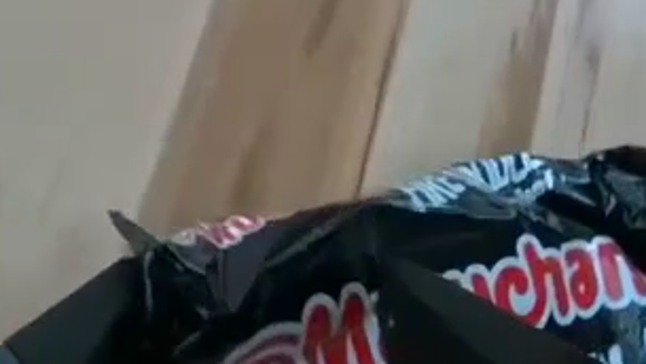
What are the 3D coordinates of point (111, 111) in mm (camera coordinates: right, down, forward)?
(-38, -13, 118)

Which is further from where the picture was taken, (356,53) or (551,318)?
(356,53)

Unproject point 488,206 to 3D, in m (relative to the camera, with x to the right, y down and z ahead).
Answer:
(0.029, 0.004, 0.129)

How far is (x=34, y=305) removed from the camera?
107 mm

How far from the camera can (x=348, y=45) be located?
0.149 m

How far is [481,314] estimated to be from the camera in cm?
8.9

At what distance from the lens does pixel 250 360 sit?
94mm

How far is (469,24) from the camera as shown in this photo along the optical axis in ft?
0.559

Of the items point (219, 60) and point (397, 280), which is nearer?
point (397, 280)

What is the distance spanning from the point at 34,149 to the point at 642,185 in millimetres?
118

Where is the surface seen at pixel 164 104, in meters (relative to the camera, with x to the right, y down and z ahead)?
(-0.029, -0.014, 0.124)

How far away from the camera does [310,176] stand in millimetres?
140

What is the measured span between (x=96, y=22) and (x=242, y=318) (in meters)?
0.061

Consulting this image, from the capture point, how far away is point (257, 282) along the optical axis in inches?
3.80

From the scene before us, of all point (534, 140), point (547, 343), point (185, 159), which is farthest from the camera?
point (534, 140)

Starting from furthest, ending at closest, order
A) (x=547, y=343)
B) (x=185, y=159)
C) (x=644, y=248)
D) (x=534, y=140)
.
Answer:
1. (x=534, y=140)
2. (x=644, y=248)
3. (x=185, y=159)
4. (x=547, y=343)

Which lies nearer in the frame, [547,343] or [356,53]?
[547,343]

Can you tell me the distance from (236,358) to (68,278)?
3.6 centimetres

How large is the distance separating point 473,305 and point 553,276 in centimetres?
4.6

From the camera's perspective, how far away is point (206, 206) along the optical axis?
4.96 inches

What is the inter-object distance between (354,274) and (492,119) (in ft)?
0.262

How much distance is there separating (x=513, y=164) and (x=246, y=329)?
69mm

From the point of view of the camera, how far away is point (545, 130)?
7.10 inches
